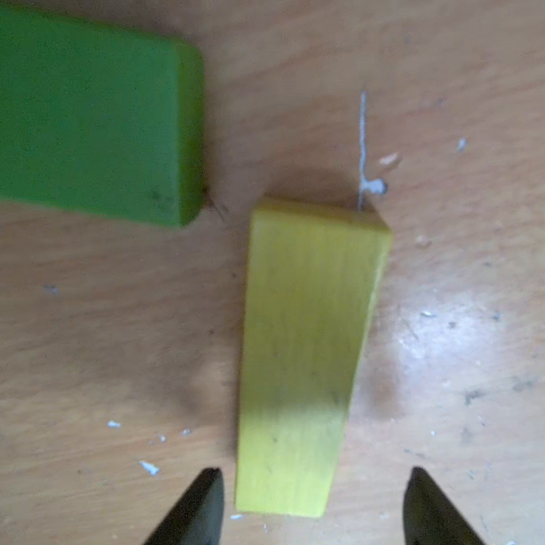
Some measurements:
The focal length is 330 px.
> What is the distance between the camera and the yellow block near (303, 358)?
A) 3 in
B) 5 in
A)
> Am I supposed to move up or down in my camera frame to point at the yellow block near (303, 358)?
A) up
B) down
A)
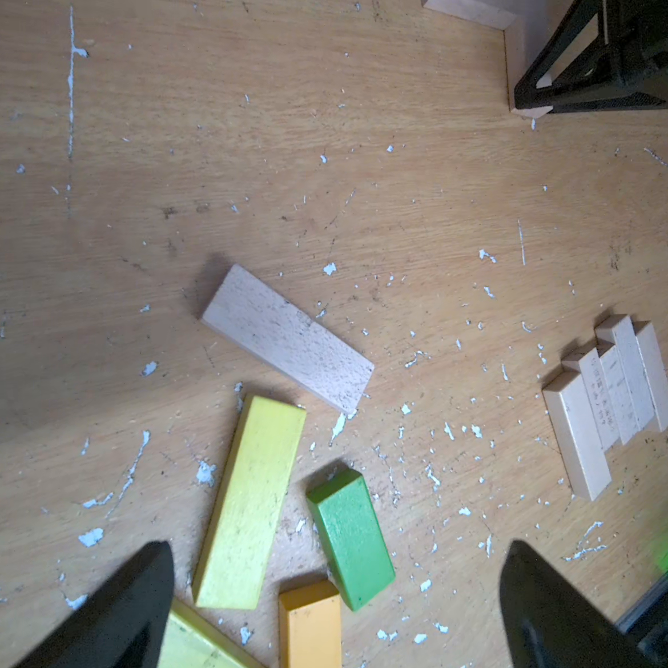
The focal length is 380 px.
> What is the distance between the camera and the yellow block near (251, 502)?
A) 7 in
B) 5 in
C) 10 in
A)
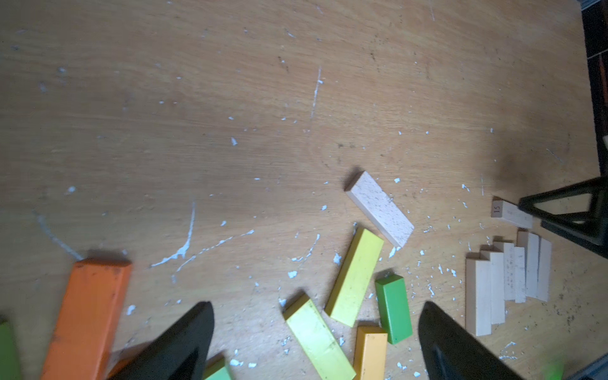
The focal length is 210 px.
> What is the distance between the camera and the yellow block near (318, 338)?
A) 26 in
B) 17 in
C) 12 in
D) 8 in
D)
